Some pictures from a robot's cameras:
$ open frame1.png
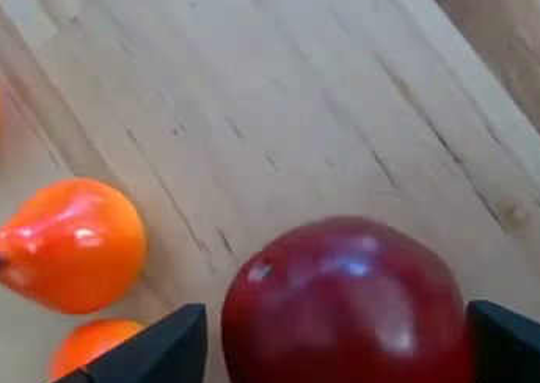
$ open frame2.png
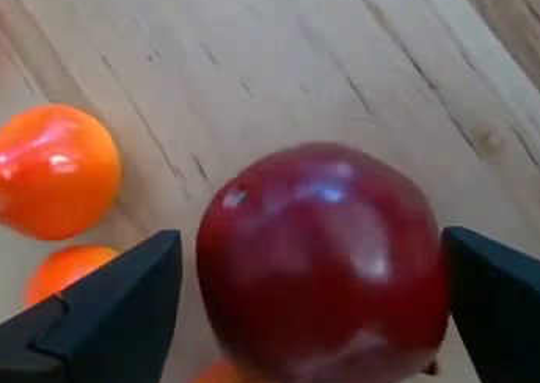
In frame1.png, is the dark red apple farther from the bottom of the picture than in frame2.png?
No.
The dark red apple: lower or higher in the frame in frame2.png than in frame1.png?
Higher.
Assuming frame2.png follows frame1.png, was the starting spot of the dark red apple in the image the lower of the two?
Yes.
